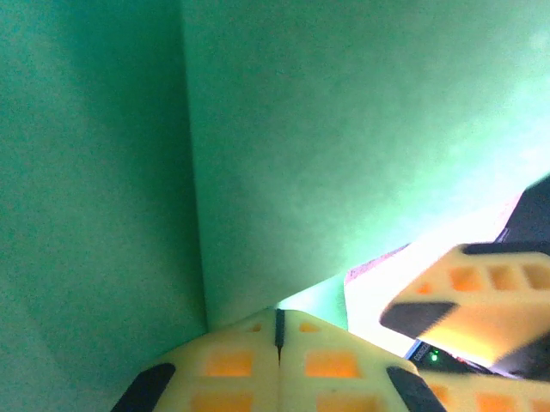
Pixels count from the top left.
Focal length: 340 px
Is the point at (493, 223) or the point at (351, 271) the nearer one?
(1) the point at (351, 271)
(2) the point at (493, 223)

1

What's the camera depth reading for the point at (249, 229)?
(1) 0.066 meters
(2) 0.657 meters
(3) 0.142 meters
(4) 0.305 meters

1

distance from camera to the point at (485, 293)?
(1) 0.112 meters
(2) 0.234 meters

1

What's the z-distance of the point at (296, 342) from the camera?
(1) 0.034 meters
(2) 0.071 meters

2

